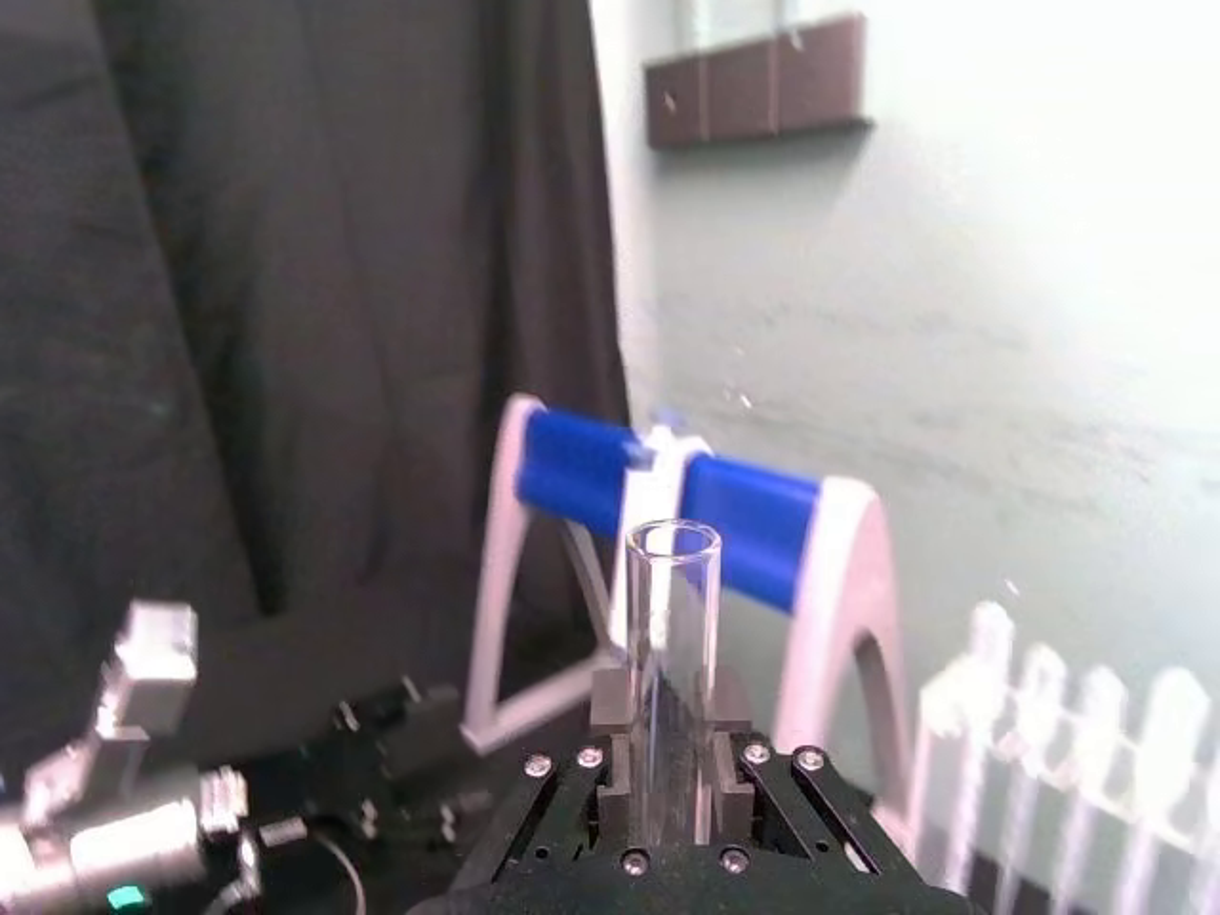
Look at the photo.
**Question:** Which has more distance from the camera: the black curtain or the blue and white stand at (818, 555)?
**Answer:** the black curtain

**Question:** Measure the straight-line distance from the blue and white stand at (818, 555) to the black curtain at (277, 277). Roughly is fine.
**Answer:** 61 centimeters

